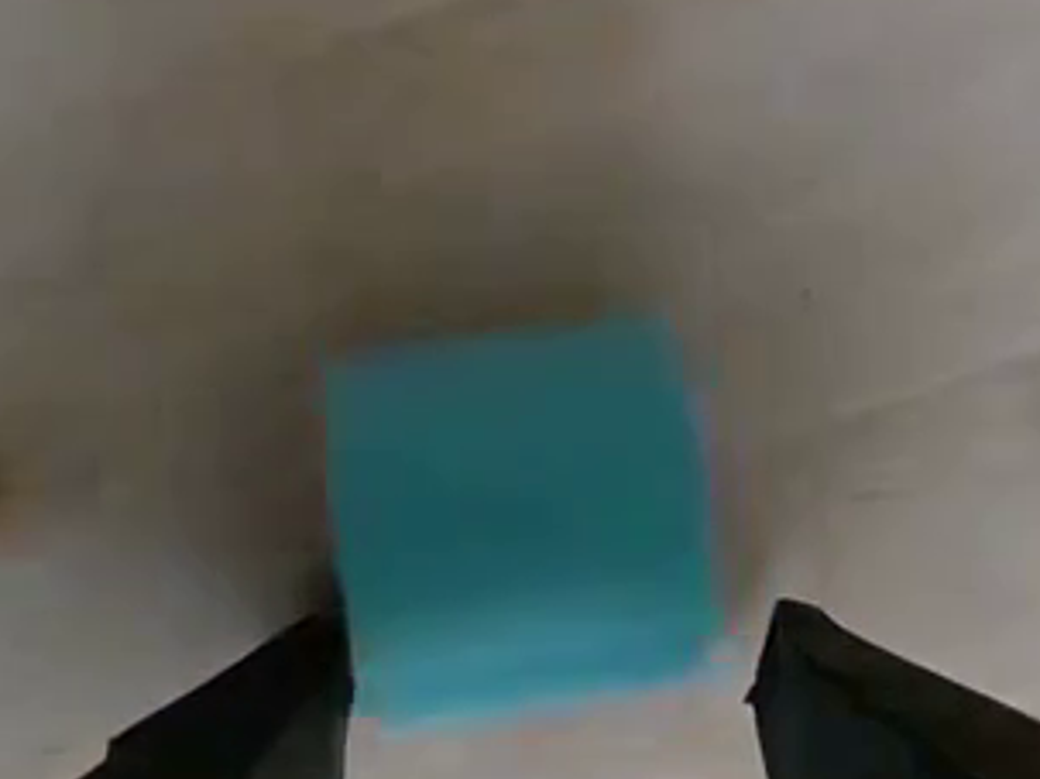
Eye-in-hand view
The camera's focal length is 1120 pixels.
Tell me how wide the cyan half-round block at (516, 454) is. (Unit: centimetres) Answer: 3.0
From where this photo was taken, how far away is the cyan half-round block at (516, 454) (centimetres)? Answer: 9.0
